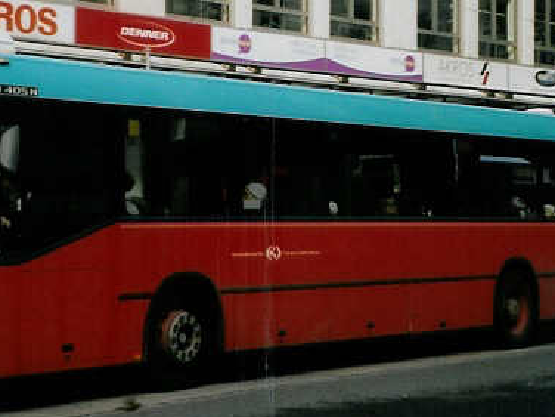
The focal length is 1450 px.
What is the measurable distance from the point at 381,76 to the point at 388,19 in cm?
118

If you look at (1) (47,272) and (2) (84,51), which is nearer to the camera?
(1) (47,272)

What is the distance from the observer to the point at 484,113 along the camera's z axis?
669 inches

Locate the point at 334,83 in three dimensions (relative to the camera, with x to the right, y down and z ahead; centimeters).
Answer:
(101, -223, 2595)

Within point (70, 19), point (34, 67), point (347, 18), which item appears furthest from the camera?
point (347, 18)

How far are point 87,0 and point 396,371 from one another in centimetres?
956

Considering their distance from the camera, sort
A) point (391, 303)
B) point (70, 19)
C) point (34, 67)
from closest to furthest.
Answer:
point (34, 67) < point (391, 303) < point (70, 19)

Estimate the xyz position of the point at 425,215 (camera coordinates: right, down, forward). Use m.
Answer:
(1.62, 0.07, 15.99)

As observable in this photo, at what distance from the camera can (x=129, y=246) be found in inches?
482

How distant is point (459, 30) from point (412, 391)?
58.5 feet

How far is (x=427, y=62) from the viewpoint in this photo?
94.0 feet

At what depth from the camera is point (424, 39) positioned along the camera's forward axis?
95.0 ft

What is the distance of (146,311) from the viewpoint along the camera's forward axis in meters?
12.5

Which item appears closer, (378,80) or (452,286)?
(452,286)

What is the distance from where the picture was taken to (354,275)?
1497 centimetres

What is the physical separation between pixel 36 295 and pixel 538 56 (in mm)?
22539

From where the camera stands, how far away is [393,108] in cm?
1561

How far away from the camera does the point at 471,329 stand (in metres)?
18.1

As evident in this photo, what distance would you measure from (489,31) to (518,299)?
13991 millimetres

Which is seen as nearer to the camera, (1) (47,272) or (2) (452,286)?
(1) (47,272)

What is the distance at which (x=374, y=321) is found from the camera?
15.3 metres

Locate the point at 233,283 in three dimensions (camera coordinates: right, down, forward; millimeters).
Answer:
(-403, 687, 13466)

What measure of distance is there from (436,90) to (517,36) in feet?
12.1
